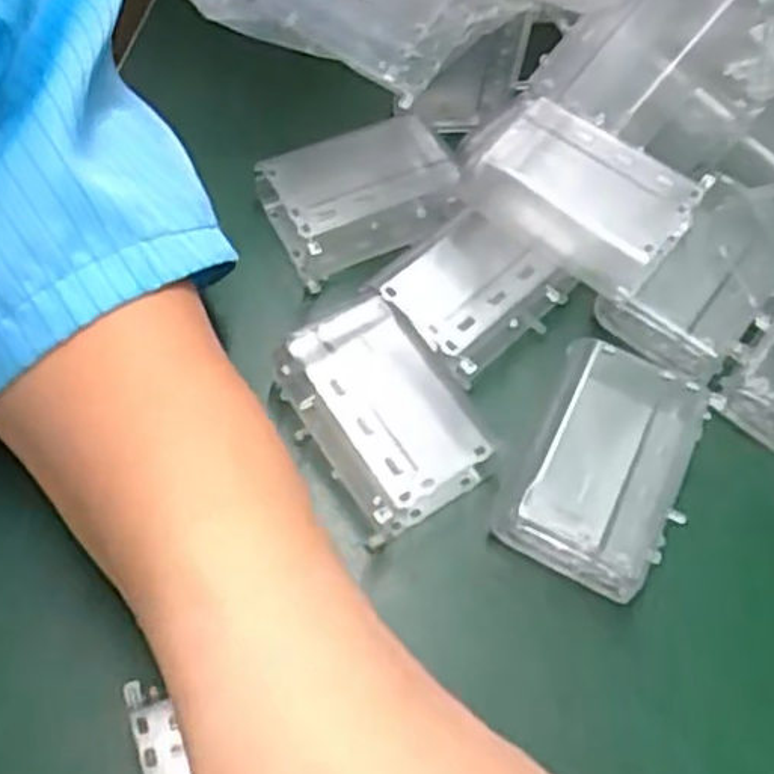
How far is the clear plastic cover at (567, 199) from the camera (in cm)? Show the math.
Edges: (473, 138), (668, 250)
True size ≈ 6.4 cm
Size in pixels = √((668 − 473)² + (250 − 138)²) = 225 px
Focal length ≈ 960 px
Distance = focal length × true size / size in pixels = 960 × 6.4 / 225 = 27.3 cm
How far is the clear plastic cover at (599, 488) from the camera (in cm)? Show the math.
Edges: (656, 365), (559, 575)
True size ≈ 6.0 cm
Size in pixels = √((656 − 559)² + (575 − 365)²) = 231 px
Distance = focal length × true size / size in pixels = 960 × 6.0 / 231 = 24.9 cm
